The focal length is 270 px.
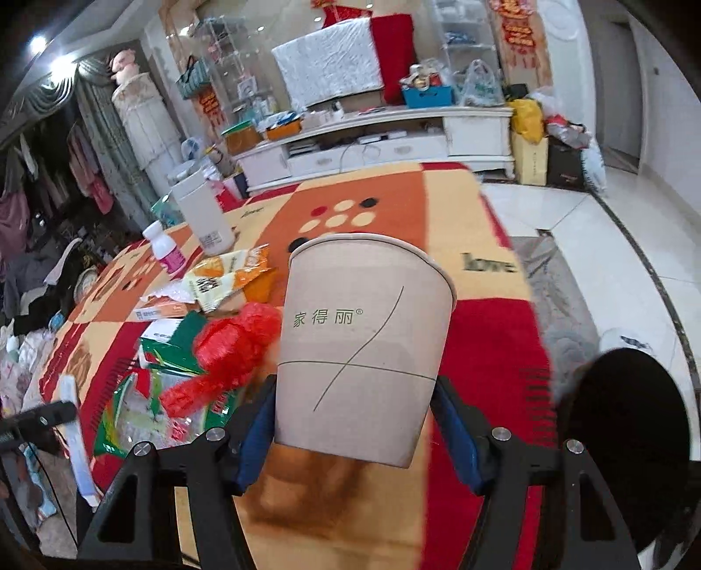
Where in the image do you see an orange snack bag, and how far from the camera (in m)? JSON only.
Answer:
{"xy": [232, 276], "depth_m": 0.255}

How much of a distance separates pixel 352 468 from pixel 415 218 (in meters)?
0.300

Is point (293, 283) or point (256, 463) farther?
point (293, 283)

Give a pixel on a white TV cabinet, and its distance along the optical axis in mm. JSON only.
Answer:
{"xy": [394, 140], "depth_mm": 1403}

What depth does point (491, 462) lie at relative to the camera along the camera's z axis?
64 millimetres

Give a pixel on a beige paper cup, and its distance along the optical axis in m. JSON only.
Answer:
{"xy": [359, 347], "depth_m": 0.087}

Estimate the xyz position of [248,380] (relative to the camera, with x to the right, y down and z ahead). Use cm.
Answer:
(-8.6, 5.7, 20.5)

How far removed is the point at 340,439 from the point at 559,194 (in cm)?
181.1

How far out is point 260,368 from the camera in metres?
0.230

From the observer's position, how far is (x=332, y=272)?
104mm

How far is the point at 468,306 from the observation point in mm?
219

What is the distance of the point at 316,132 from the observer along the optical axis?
1.439m

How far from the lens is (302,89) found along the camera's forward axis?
147.4 centimetres

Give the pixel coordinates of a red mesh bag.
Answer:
(232, 347)

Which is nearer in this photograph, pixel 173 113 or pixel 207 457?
pixel 207 457

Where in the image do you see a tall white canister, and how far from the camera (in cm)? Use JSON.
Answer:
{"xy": [204, 215], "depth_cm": 37.6}

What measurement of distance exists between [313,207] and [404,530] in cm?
45.3

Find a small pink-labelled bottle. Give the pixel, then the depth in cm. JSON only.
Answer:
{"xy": [167, 250], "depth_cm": 40.3}

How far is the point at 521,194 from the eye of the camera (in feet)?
4.016

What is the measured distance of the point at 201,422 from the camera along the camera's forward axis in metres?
0.172

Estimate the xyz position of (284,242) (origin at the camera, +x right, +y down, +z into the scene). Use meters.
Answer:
(-0.098, -0.099, 0.371)

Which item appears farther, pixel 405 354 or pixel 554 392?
pixel 554 392

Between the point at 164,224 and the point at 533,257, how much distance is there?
2.797 metres
